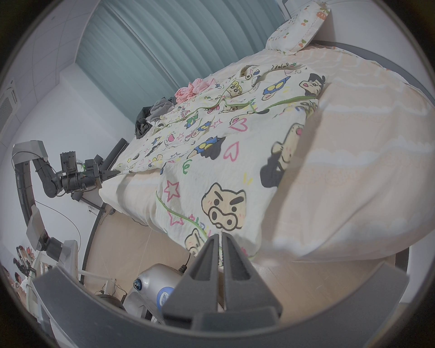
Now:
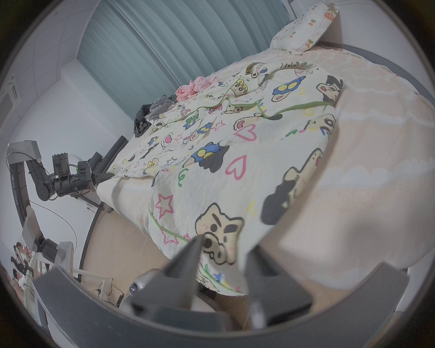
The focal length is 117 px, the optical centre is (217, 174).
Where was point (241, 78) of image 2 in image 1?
[236, 81]
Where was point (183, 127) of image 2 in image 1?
[185, 126]
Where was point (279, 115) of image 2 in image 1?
[267, 109]
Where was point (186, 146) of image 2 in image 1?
[188, 142]
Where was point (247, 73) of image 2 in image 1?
[241, 75]
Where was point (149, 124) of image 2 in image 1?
[150, 126]
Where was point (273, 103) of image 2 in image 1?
[263, 101]
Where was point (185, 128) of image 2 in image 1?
[186, 127]
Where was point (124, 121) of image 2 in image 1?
[125, 124]
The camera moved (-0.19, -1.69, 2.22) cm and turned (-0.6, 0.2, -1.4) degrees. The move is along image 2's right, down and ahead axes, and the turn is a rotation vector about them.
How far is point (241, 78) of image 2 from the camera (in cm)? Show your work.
Same point in image 1: (236, 81)
Lens distortion: too large to triangulate
Estimated depth ≈ 21.8 cm
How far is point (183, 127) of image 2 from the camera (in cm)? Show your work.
Same point in image 1: (185, 126)
Lens distortion: small
Corrected for the turn = (185, 126) rotated by (0.6, -0.2, 1.4) degrees = (186, 124)
Disparity in x = 186 - 183 = 3 px, too small to triangulate
Estimated depth ≈ 26.3 cm
